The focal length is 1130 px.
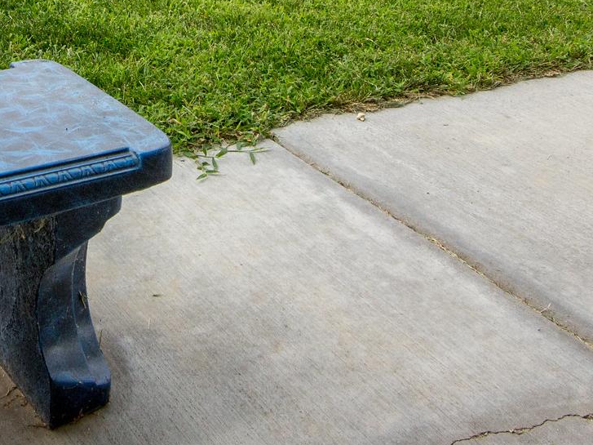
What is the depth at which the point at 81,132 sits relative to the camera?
2429 millimetres

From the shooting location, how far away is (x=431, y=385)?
9.47 ft

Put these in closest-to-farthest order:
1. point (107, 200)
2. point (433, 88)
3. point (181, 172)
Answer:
point (107, 200) → point (181, 172) → point (433, 88)

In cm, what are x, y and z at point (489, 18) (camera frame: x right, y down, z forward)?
(91, -97, 558)

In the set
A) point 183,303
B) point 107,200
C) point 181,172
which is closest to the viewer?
point 107,200

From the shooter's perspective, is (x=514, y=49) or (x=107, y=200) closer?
(x=107, y=200)

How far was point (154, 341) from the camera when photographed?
2.94m

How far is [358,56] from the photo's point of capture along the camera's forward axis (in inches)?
192

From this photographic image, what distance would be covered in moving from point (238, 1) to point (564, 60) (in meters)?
1.49

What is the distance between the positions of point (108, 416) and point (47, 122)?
2.31ft

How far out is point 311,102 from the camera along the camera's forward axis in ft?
14.5

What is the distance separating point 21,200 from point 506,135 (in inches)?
101

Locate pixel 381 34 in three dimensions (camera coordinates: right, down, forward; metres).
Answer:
(0.37, -0.84, 5.16)

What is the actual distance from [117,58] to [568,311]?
6.93 feet

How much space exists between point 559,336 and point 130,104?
174cm

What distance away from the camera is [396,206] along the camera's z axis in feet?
12.3

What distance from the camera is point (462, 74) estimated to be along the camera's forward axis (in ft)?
16.0

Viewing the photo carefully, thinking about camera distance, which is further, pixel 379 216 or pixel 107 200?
pixel 379 216

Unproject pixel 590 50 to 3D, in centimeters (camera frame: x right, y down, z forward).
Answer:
(130, -78, 535)

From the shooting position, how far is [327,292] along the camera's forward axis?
323cm

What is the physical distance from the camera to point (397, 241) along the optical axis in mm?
3539

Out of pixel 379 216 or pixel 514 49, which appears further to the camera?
pixel 514 49

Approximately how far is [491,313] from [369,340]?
0.39 m
